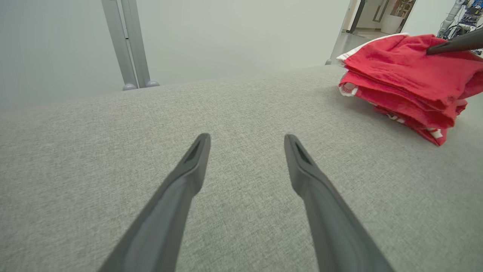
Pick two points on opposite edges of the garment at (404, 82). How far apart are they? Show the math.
Physical size ≈ 14.3 cm
Endpoints: (387, 116), (431, 34)
Size in pixels = sqrt((431 - 387)^2 + (116 - 34)^2) = 93 px
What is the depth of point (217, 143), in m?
0.19
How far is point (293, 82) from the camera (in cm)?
36.3
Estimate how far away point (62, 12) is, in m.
0.40
